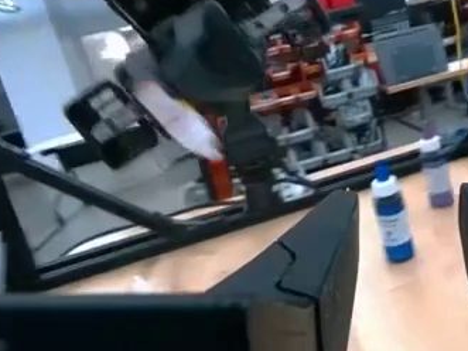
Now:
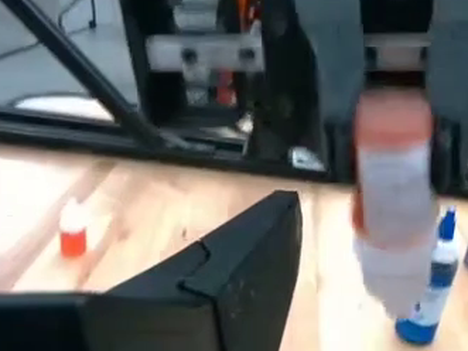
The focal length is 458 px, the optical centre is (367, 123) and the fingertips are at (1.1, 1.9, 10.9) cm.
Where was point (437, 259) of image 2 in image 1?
[376, 195]
